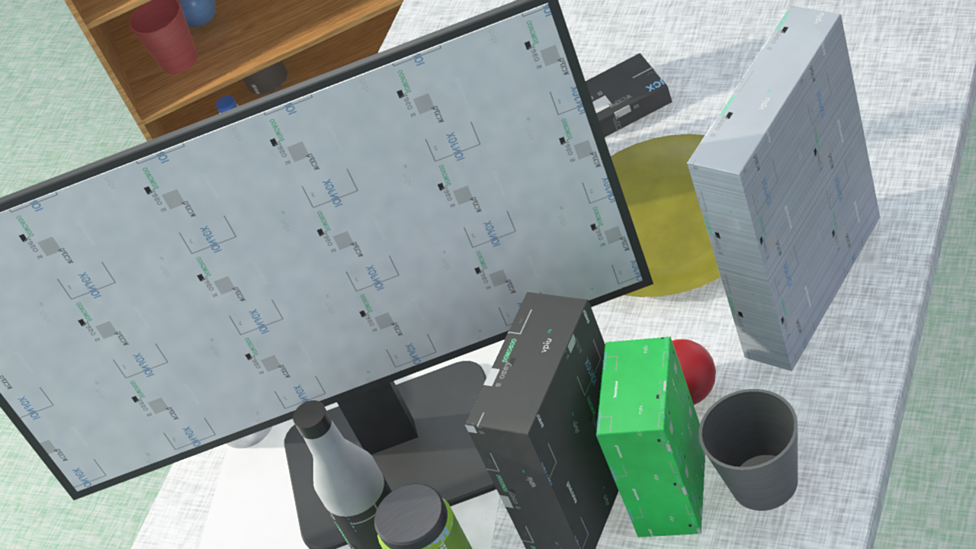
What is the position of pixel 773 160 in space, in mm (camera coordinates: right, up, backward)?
(253, 101, -1639)

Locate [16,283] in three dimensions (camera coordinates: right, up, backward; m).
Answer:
(-0.404, -0.008, -1.584)

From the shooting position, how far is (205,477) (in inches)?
75.28

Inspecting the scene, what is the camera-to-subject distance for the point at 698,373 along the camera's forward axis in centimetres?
175.4

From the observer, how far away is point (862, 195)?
71.99 inches

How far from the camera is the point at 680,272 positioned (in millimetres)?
1899

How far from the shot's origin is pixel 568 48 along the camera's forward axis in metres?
1.542

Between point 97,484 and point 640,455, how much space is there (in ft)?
1.767

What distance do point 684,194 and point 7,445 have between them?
4.827 feet

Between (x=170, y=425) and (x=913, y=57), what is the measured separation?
898mm

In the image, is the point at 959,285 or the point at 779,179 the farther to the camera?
the point at 959,285

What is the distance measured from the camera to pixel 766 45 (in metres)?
1.685

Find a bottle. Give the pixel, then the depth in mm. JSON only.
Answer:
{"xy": [342, 476], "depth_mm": 1647}

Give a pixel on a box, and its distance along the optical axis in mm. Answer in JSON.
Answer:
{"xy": [787, 186], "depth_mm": 1676}

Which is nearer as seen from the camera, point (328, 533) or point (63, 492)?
point (328, 533)

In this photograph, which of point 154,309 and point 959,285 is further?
point 959,285

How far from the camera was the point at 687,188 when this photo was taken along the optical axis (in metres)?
1.982

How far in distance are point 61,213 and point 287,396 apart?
1.040 ft

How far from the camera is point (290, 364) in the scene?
1.726 meters
